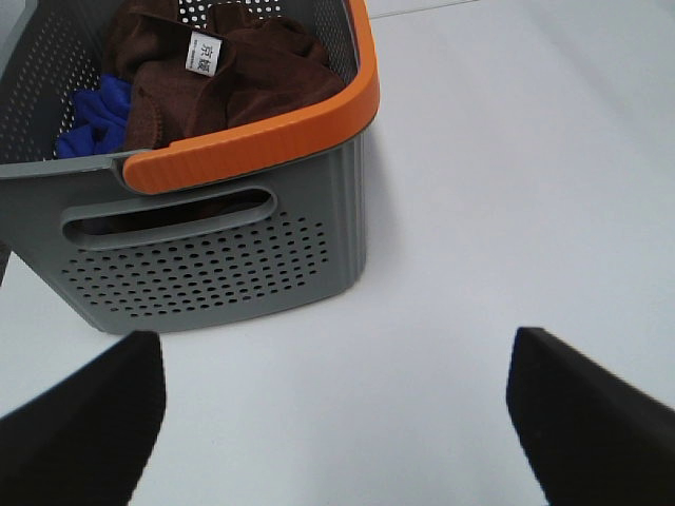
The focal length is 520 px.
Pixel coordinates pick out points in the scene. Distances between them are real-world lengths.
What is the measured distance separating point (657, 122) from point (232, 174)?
45.5cm

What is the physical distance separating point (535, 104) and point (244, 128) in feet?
1.308

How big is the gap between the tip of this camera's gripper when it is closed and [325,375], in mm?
273

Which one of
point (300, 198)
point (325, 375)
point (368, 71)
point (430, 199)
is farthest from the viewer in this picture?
point (430, 199)

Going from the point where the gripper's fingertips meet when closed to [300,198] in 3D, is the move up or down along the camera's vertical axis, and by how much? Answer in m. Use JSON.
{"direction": "up", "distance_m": 0.051}

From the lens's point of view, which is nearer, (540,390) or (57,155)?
(540,390)

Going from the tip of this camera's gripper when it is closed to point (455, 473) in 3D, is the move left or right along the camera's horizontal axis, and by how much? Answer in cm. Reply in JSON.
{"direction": "right", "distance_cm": 7.6}

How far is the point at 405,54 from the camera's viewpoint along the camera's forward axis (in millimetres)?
642

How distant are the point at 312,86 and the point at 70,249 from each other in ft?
0.823

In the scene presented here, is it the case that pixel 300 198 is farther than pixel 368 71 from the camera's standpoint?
Yes

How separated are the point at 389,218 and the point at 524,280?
12.7 centimetres

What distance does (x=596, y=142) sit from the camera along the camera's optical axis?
0.513 m

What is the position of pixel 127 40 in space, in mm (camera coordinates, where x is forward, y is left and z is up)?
(495, 196, 178)

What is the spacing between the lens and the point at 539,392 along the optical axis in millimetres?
106

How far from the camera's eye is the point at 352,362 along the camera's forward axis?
1.272 feet

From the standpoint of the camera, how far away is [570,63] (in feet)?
1.963

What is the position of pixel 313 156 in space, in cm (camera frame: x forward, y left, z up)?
(28.4, 1.2, 4.0)

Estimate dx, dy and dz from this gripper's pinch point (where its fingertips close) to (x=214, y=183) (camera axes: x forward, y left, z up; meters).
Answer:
(0.169, 0.067, 0.057)

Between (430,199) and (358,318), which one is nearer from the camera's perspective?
(358,318)

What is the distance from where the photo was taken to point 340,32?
1.416ft

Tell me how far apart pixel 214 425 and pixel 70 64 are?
362mm

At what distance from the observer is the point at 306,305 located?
0.422 meters

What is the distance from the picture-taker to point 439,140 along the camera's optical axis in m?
0.536

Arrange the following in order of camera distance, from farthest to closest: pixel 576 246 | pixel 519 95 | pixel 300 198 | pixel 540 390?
pixel 519 95 > pixel 576 246 > pixel 300 198 > pixel 540 390

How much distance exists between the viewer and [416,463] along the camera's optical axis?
0.339 metres

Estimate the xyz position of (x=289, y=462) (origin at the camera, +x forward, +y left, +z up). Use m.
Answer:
(0.347, 0.030, -0.154)

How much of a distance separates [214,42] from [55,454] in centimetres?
43.0
